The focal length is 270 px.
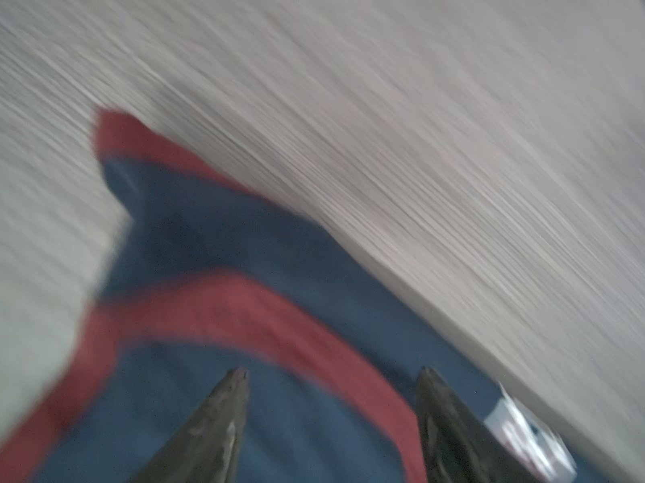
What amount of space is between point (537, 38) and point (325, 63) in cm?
12.6

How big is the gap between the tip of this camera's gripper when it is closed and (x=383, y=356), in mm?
67

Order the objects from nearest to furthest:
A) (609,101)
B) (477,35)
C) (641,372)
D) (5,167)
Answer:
(5,167), (477,35), (609,101), (641,372)

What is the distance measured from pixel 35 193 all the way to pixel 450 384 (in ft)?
0.741

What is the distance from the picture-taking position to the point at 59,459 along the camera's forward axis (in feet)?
0.423

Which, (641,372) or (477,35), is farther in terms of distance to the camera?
(641,372)

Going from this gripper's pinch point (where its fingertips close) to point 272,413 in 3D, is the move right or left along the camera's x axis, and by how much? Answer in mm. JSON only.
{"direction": "left", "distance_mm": 26}

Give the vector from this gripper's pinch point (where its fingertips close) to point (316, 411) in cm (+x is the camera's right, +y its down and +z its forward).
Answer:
(-0.3, 3.8, 5.3)

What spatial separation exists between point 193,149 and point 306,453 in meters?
0.158

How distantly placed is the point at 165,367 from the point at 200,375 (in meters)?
0.017

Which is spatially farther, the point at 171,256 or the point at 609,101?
the point at 609,101

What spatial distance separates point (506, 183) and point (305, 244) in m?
0.122

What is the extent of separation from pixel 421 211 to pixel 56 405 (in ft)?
0.646

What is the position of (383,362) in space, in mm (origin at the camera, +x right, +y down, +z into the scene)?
(34, 63, 152)

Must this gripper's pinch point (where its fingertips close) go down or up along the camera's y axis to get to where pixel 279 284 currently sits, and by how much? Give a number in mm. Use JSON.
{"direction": "up", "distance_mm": 28}

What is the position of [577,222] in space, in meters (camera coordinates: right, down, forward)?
(0.163, -0.011, 0.169)

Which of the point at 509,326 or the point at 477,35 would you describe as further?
the point at 509,326

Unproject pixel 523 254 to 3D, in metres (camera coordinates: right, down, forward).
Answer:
(0.123, 0.007, 0.164)

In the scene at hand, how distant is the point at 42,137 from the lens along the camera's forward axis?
0.114m

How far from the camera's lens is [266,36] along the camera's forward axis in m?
0.124

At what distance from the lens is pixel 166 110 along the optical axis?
0.121 metres

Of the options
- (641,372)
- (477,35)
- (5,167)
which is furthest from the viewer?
(641,372)

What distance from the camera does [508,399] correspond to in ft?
0.573

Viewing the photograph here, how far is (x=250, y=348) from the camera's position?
13.9 centimetres

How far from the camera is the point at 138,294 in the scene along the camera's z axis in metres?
0.128

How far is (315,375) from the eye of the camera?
147mm

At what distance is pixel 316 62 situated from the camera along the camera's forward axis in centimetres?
13.0
